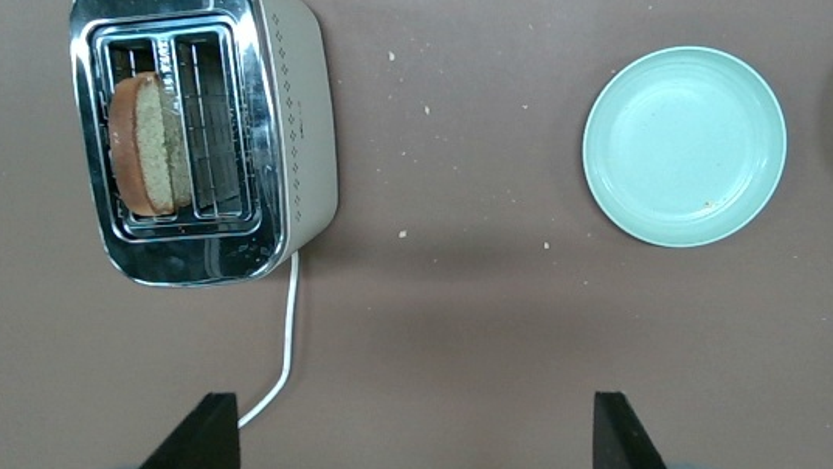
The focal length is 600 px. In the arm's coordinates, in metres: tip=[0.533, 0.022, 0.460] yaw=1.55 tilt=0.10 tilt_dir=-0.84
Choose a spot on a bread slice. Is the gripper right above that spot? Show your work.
Bread slice: at (146, 128)
Where the gripper would land: (478, 168)
Error right in the image ~ -0.226 m
Error up in the image ~ 0.061 m
Image right, in the arm's axes = (cos(yaw), sin(yaw)) = (cos(1.55), sin(1.55)) = (0.021, 1.000)
Image up, in the arm's axes = (-sin(yaw), cos(yaw)) = (-1.000, 0.021)
Move = error right * image right + error up * image up = -0.226 * (0.021, 1.000) + 0.061 * (-1.000, 0.021) = (-0.066, -0.225) m
Goal = tip + move = (0.533, 0.022) + (-0.066, -0.225) = (0.467, -0.203) m
Distance to move = sqrt((-0.066)**2 + (-0.225)**2) = 0.234 m
Lined up (within 0.02 m)? 0.234 >= 0.02, so no
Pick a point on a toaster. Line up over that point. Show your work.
Toaster: at (231, 45)
Where the gripper would land: (478, 168)
Error right in the image ~ -0.172 m
Error up in the image ~ 0.118 m
Image right, in the arm's axes = (cos(yaw), sin(yaw)) = (cos(1.55), sin(1.55)) = (0.021, 1.000)
Image up, in the arm's axes = (-sin(yaw), cos(yaw)) = (-1.000, 0.021)
Move = error right * image right + error up * image up = -0.172 * (0.021, 1.000) + 0.118 * (-1.000, 0.021) = (-0.122, -0.170) m
Goal = tip + move = (0.533, 0.022) + (-0.122, -0.170) = (0.411, -0.148) m
Distance to move = sqrt((-0.122)**2 + (-0.170)**2) = 0.209 m
Lined up before moving (within 0.02 m)? 0.209 >= 0.02, so no
